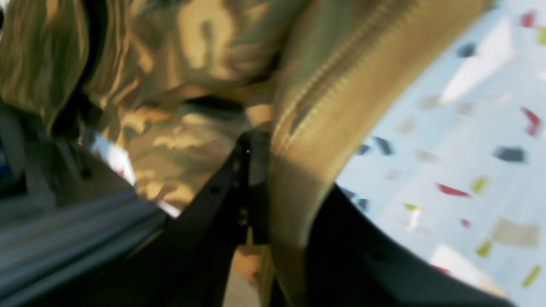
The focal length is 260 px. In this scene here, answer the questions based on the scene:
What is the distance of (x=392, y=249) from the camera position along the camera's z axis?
5.9 cm

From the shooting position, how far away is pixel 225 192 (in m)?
0.080

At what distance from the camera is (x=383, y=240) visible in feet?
0.203

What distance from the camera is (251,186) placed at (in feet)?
0.297

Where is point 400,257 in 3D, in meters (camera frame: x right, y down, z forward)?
(0.027, 0.022, 0.057)

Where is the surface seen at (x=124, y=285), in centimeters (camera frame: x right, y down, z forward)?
(-2.9, 2.5, 5.0)

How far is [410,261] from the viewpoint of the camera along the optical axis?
5.6cm

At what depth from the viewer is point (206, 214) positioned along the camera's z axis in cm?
7.1

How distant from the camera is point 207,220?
68 millimetres

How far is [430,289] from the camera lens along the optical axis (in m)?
0.049

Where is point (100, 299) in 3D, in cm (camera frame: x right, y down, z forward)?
(-3.1, 2.7, 4.7)

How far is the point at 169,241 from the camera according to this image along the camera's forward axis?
62 mm
